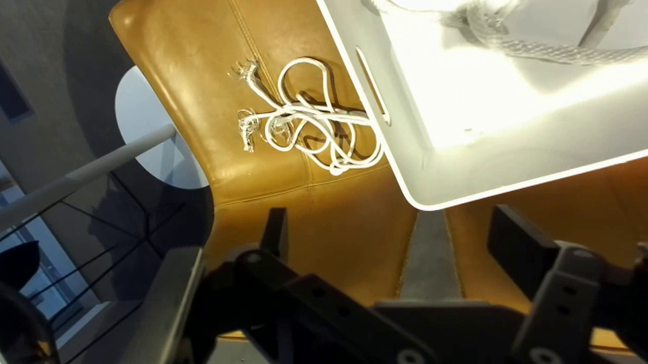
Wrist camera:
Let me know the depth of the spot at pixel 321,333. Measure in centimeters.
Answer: I'd estimate 8.2 centimeters.
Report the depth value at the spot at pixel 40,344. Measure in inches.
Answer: Approximately 49.6 inches.
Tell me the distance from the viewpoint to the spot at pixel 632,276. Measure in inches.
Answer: Roughly 4.4 inches.
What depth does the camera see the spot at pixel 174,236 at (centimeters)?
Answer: About 194.4 centimeters from the camera.
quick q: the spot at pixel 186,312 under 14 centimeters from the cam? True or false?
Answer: true
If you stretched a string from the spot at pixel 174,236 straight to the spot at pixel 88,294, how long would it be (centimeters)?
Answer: Around 103.5 centimeters, point to point.
